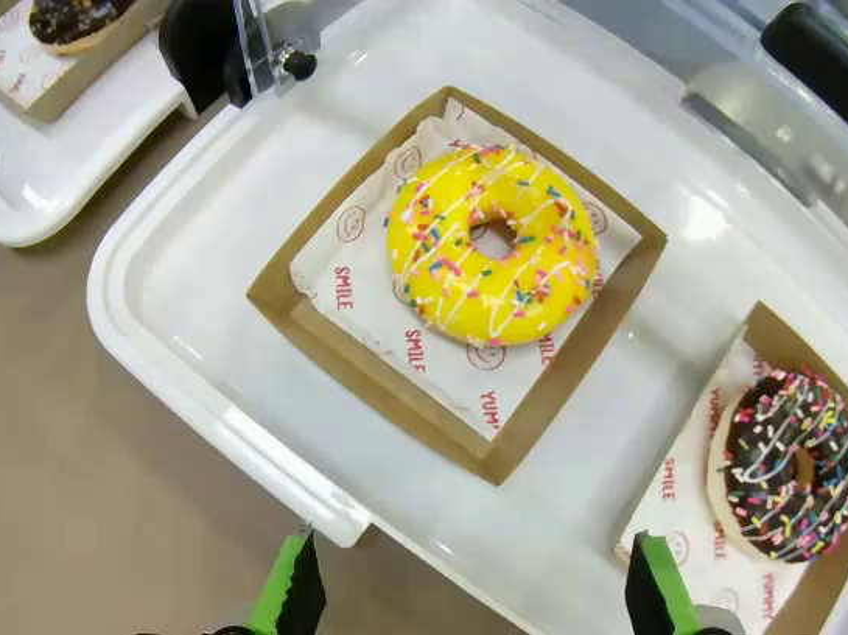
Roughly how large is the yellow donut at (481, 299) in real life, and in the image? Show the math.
Actual size ≈ 8.9 cm
Opposite edges: (418, 171), (560, 321)
Apparent size = √((560 - 418)² + (321 - 171)²) = 207 px
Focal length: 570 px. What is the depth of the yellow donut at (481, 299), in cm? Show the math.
Distance from the camera = focal length × actual size / apparent size = 570 × 8.9 / 207 = 24.5 cm
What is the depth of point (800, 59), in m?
0.08
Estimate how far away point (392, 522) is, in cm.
23.2
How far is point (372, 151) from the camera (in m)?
0.23
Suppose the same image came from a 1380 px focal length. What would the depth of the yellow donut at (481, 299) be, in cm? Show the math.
Distance from the camera = focal length × actual size / apparent size = 1380 × 8.9 / 207 = 59.3 cm
